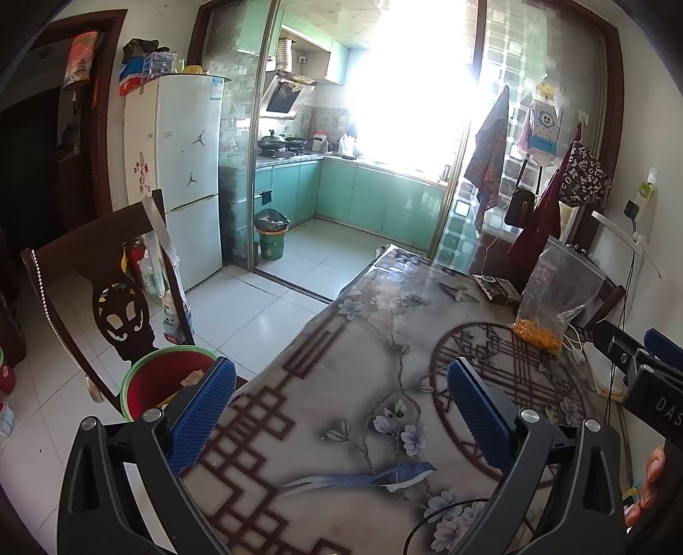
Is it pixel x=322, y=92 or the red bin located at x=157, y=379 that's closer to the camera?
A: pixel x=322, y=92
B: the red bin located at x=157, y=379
B: the red bin located at x=157, y=379
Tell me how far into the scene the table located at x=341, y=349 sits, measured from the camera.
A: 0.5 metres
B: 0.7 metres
A: 0.5 metres
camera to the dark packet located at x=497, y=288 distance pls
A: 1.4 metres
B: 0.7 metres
B: 0.7 metres
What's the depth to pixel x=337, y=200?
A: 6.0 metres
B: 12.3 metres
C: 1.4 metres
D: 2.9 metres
D: 2.9 metres
